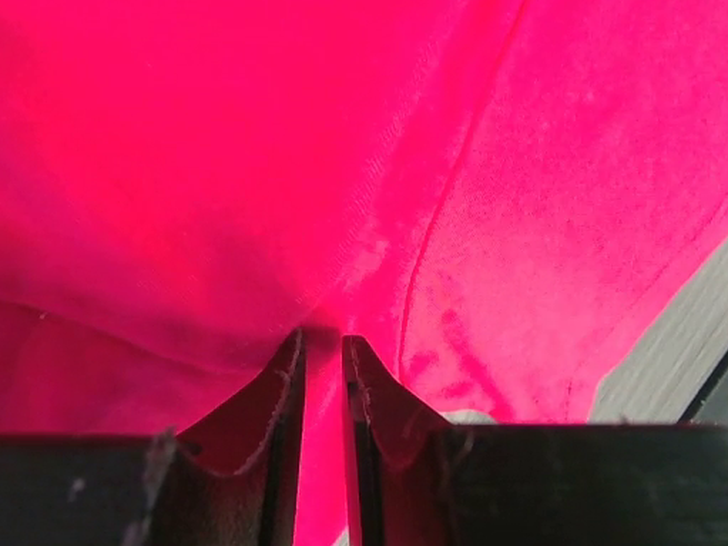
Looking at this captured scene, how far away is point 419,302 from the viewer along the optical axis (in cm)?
16.6

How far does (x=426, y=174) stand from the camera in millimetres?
147

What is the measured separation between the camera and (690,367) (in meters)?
0.304

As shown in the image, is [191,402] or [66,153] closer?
[66,153]

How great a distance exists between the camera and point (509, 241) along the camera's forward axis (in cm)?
18.1

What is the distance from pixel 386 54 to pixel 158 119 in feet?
0.168

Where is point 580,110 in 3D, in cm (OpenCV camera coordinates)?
(6.6, -5.0, 17.3)

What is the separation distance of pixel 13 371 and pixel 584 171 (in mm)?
170

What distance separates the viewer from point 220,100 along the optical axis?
0.362 feet

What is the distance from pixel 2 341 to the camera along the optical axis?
104mm

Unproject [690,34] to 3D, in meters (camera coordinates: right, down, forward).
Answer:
(0.106, -0.077, 0.185)

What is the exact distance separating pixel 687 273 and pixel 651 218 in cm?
5.0

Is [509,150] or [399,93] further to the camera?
[509,150]

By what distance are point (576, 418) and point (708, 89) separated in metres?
0.141

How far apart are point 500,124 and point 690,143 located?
97mm

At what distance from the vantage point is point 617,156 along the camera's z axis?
191 millimetres

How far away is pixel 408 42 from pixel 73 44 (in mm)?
68

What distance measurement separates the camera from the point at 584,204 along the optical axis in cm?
19.3

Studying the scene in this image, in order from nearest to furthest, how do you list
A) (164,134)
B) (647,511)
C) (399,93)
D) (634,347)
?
(647,511)
(164,134)
(399,93)
(634,347)

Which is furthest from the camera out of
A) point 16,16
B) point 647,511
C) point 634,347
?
point 634,347

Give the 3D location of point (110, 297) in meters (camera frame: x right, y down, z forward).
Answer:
(-0.051, 0.005, 0.111)

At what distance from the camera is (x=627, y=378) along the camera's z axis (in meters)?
0.271
